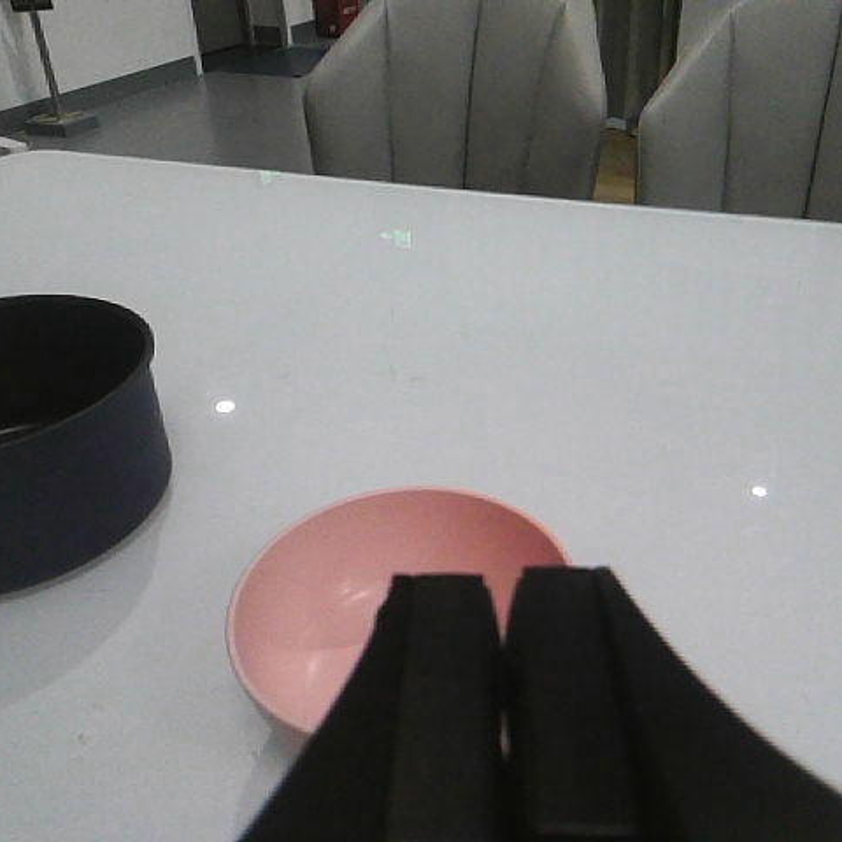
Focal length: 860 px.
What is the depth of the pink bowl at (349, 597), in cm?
35.7
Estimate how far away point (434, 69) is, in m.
1.341
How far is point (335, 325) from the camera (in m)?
0.658
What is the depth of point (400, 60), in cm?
133.7
